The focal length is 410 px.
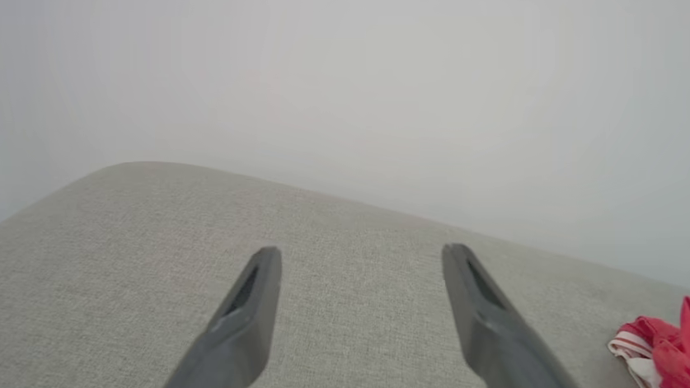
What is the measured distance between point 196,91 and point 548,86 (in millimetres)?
523

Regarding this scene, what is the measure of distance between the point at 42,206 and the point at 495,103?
567 mm

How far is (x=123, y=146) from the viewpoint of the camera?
2.233 feet

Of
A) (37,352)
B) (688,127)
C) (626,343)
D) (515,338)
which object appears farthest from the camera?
(688,127)

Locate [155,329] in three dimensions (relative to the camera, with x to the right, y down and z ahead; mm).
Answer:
(-121, 87, 265)

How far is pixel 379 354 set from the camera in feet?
0.902

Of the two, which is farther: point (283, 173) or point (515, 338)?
point (283, 173)

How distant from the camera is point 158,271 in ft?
1.042

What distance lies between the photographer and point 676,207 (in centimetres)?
62.5

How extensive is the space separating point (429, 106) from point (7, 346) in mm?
534

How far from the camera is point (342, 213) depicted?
457mm

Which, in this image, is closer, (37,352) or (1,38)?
(37,352)

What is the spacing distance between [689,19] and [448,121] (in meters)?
0.349

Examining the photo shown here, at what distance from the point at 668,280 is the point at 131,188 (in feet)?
2.769

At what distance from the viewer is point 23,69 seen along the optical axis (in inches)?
25.43

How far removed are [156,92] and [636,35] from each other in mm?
700

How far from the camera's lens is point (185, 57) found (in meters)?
0.610

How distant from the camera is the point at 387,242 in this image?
0.412 m

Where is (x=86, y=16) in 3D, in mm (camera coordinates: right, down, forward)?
(-378, -260, 600)

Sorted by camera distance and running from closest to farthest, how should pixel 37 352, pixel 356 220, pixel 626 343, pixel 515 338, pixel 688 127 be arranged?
1. pixel 515 338
2. pixel 37 352
3. pixel 626 343
4. pixel 356 220
5. pixel 688 127

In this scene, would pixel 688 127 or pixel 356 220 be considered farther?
pixel 688 127

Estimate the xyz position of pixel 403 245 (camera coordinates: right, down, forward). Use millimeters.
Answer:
(60, 52, 416)

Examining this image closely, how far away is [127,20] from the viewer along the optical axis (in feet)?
1.955
